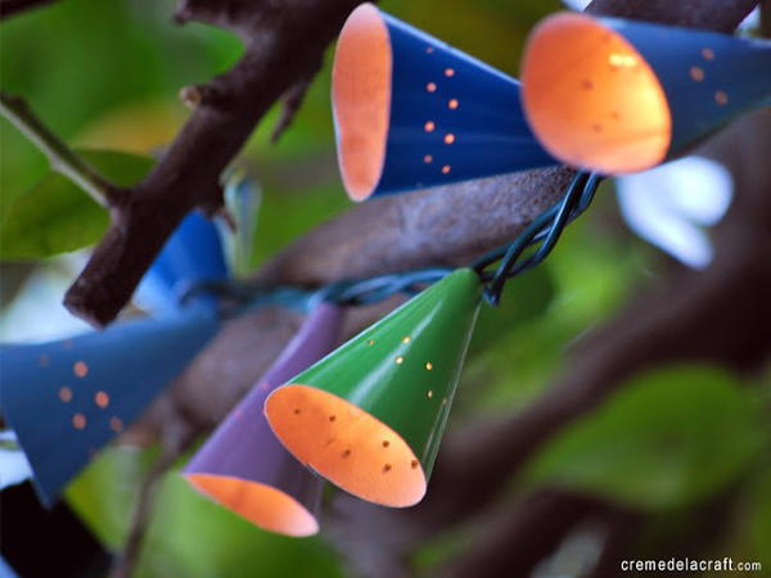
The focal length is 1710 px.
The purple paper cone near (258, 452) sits 586 millimetres from the camera.
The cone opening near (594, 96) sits 487 millimetres from the camera.
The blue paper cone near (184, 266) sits 766 millimetres from the camera.
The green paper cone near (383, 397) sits 509 millimetres from the camera.
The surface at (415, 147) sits 512 millimetres from the camera.
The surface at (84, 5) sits 833 millimetres from the camera.
